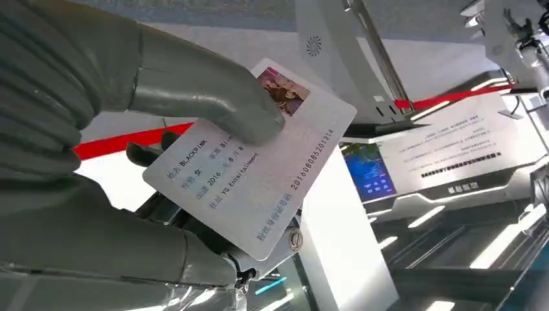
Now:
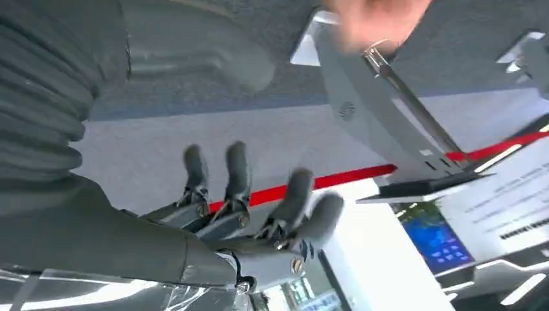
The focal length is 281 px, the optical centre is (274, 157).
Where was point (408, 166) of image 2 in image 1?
[361, 110]
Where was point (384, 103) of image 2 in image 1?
[350, 43]
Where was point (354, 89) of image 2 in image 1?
[324, 24]
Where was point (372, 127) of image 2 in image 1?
[335, 67]
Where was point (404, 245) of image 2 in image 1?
[342, 176]
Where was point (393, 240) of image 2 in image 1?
[334, 171]
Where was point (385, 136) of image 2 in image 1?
[345, 77]
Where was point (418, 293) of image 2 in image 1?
[347, 216]
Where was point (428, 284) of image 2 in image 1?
[356, 210]
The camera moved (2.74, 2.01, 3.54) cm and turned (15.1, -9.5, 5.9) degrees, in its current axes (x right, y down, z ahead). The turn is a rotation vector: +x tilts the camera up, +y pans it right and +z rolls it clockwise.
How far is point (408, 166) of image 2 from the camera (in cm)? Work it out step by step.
Match in image 1: (361, 110)
Lens distortion: small
Corrected for the turn = (361, 110) rotated by (-15.1, 9.5, -5.9) degrees = (412, 172)
Shift in y = 172 − 166 = 6 px, too small to triangulate
Depth by eye ≈ 109.2 cm
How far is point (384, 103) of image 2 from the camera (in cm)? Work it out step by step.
Match in image 1: (350, 43)
Lens distortion: small
Corrected for the turn = (350, 43) rotated by (-15.1, 9.5, -5.9) degrees = (387, 109)
Shift in y = 109 − 103 = 6 px, too small to triangulate
Depth by eye ≈ 125.1 cm
